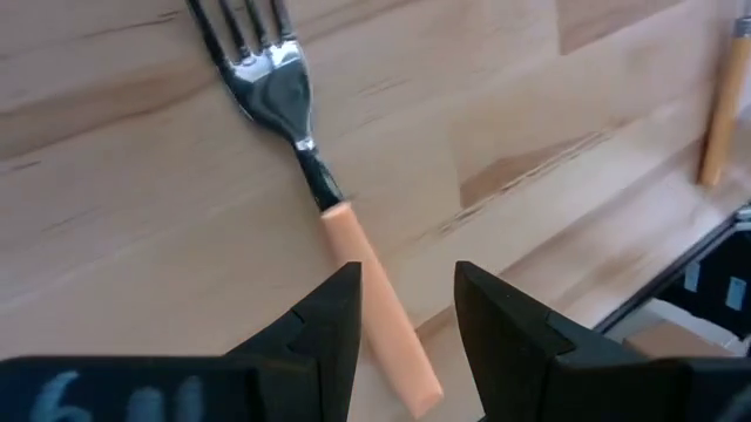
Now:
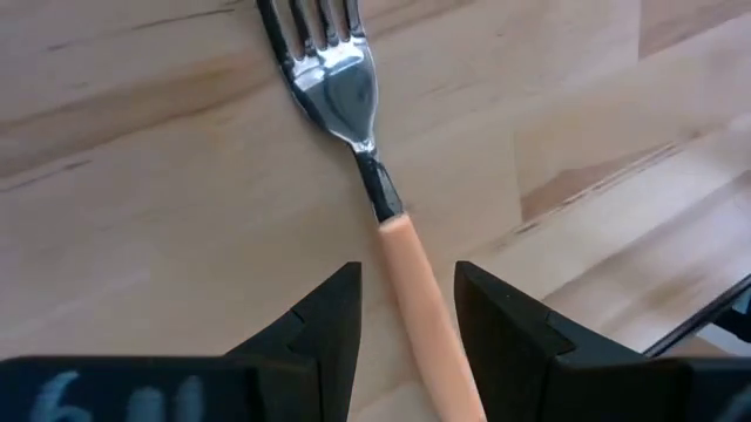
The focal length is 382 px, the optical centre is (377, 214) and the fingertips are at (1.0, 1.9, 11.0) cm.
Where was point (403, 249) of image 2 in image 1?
[345, 234]
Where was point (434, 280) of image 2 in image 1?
[378, 263]
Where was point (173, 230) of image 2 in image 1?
[127, 222]
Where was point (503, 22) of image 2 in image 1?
[429, 24]
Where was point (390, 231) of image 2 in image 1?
[331, 219]
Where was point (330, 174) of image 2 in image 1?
[272, 166]
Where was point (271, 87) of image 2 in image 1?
[211, 89]
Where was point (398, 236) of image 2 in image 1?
[340, 223]
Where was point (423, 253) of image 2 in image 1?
[364, 238]
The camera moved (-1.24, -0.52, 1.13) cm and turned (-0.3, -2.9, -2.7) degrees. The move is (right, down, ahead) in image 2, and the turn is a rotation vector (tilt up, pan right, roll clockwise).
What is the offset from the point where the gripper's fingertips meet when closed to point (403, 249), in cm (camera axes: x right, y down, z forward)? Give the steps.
Match in image 1: (345, 234)
Lens distortion: small
Corrected for the turn = (345, 234) rotated by (0.3, 2.9, 2.7) degrees = (364, 231)
Disparity in x = 364 - 403 = -39 px
Pixels from centre = 364 - 377 = -13 px
Depth = (focal length * move right - pixels from centre * move ahead) / disparity = (382 * (-1.24) - (-13) * 1.13) / (-39) = (-473.68 - (-14.69)) / (-39) = -458.99 / (-39) = 11.8 cm
Right of the camera = (x - centre x) * depth / focal length = (403 - 377) * 11.8 / 382 = 0.8 cm
Down from the camera = (y - centre y) * depth / focal length = (249 - 214) * 11.8 / 382 = 1.1 cm
From the fingertips = (right, down, depth) - fingertips = (0.8, 1.1, 11.8) - (1.0, 1.9, 11.0) = (-0.2, -0.8, 0.8) cm
Would the fingertips close on that exact spot? maybe
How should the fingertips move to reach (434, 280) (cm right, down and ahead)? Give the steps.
Match in image 1: (378, 263)
Lens distortion: small
Corrected for the turn = (378, 263) rotated by (0.3, 2.9, 2.7) degrees = (395, 261)
Disparity in x = 395 - 434 = -39 px
Pixels from centre = 395 - 377 = 18 px
Depth = (focal length * move right - pixels from centre * move ahead) / disparity = (382 * (-1.24) - 18 * 1.13) / (-39) = (-473.68 - 20.34) / (-39) = -494.02 / (-39) = 12.7 cm
Right of the camera = (x - centre x) * depth / focal length = (434 - 377) * 12.7 / 382 = 1.9 cm
Down from the camera = (y - centre y) * depth / focal length = (280 - 214) * 12.7 / 382 = 2.2 cm
From the fingertips = (right, down, depth) - fingertips = (1.9, 2.2, 12.7) - (1.0, 1.9, 11.0) = (0.9, 0.3, 1.7) cm
Would the fingertips close on that exact spot? no
